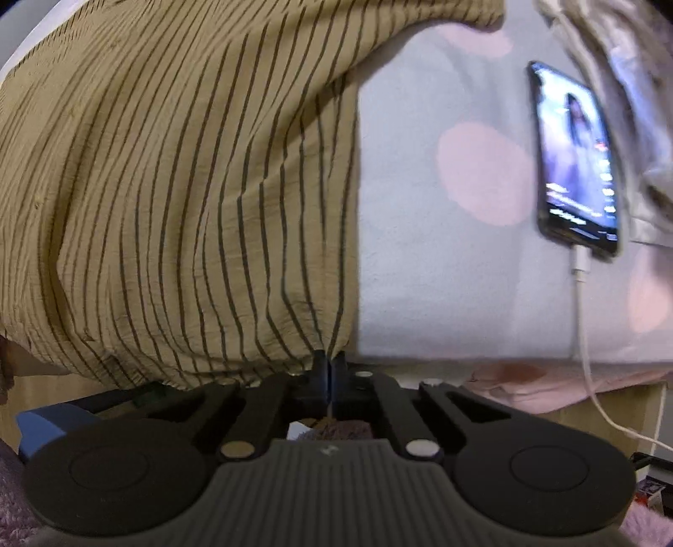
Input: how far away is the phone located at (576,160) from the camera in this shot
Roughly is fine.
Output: About 6 inches.
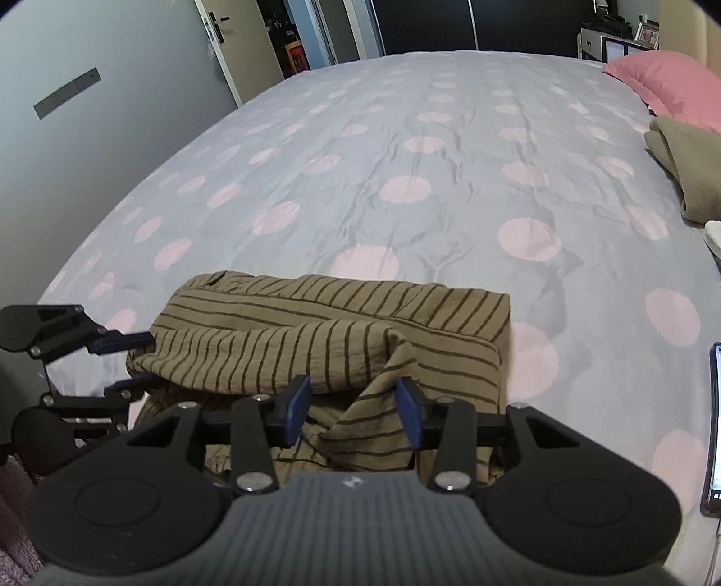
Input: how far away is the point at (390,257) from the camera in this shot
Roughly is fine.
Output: About 14 inches.
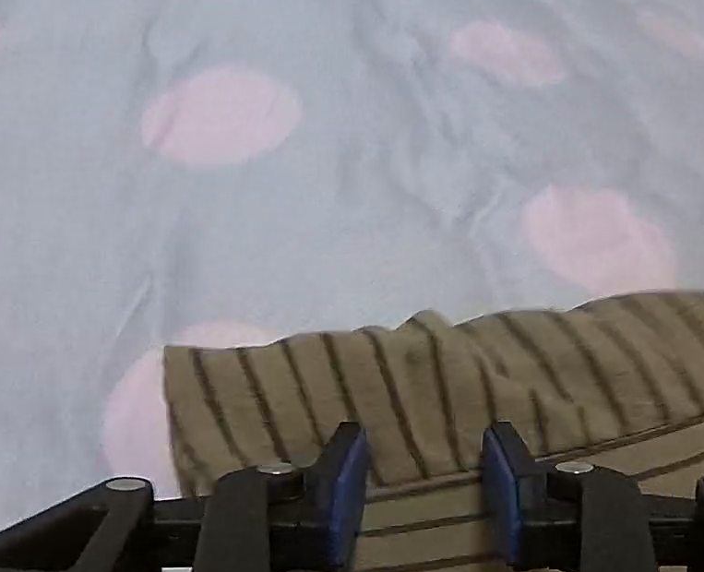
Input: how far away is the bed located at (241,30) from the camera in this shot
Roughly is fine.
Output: About 13 inches.
